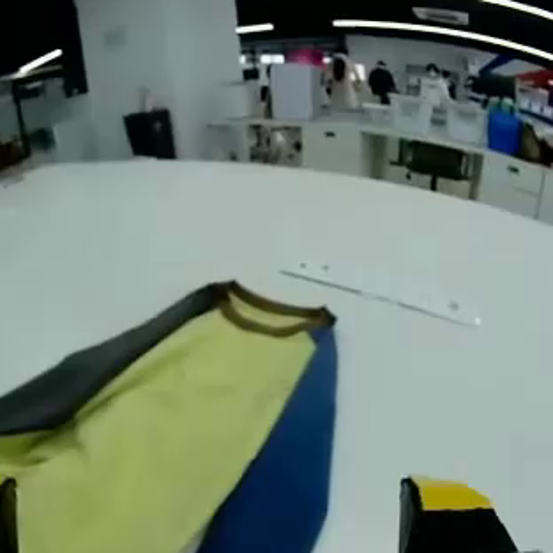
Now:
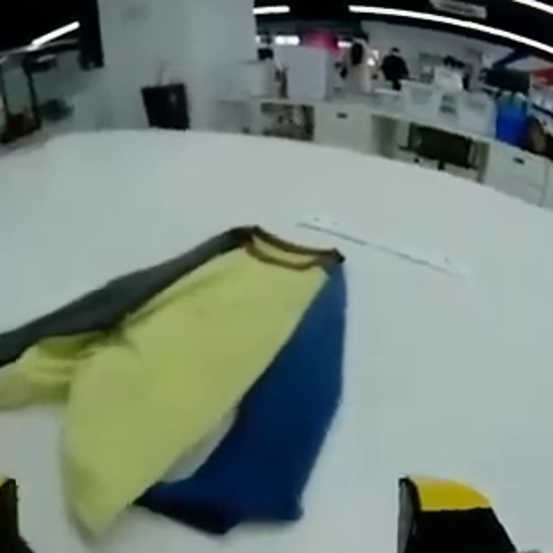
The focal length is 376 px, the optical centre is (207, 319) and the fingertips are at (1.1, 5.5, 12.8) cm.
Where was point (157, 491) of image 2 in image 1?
out of view
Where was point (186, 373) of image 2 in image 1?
[145, 486]
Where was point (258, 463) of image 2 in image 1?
out of view
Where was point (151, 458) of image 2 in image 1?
out of view
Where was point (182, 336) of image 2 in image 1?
[144, 433]
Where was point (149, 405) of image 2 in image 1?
[106, 525]
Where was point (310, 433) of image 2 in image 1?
out of view
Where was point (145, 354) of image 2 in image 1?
[101, 458]
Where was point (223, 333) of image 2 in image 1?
[191, 428]
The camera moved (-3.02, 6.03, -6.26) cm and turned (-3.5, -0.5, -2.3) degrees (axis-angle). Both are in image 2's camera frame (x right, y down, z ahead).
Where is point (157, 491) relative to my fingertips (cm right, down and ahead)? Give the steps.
In image 1: out of view, so can't triangulate
Estimated depth ≈ 23.7 cm
Right of the camera ≈ -3.4 cm
Down from the camera ≈ 11.9 cm
Offset = (right, down, depth) − fingertips = (-3.4, 11.9, 23.7) − (1.1, 5.5, 12.8) = (-4.5, 6.4, 10.9) cm
Would the fingertips close on that exact spot? no
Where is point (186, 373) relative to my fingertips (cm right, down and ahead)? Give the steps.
In image 1: (145, 486)
Lens distortion: too large to triangulate
Estimated depth ≈ 33.2 cm
Right of the camera = (x − centre x) × depth ÷ focal length = (186 − 207) × 33.2 ÷ 376 = -1.9 cm
Down from the camera = (y − centre y) × depth ÷ focal length = (373 − 319) × 33.2 ÷ 376 = 4.8 cm
Offset = (right, down, depth) − fingertips = (-1.9, 4.8, 33.2) − (1.1, 5.5, 12.8) = (-3.0, -0.7, 20.4) cm
Would the fingertips close on that exact spot? no
